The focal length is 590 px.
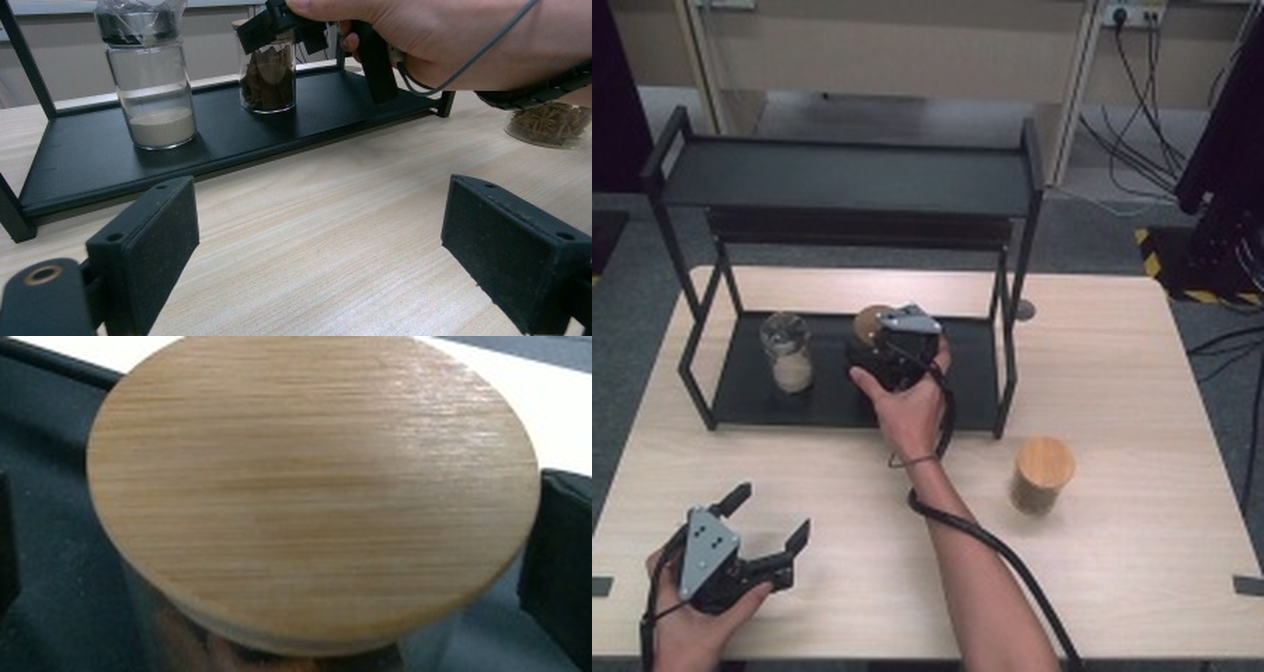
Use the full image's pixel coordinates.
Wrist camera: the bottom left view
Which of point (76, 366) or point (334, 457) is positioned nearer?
point (334, 457)

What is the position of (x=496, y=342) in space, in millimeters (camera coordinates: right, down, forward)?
(497, -408, 1518)

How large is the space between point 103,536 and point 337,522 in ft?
0.403

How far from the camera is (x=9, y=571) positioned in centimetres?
9.0

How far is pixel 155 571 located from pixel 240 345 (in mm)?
50

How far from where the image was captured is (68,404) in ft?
0.733

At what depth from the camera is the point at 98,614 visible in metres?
0.165

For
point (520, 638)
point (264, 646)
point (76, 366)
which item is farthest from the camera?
point (76, 366)

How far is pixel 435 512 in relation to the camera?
8.3cm

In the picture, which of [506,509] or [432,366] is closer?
[506,509]

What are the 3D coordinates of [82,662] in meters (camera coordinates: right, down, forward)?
(-0.058, 0.043, 0.155)

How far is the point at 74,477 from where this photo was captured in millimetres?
198

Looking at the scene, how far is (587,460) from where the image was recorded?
0.807 ft

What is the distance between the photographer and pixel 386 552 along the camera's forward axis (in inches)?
3.06

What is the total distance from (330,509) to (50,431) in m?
0.167

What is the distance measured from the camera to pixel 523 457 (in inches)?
3.57
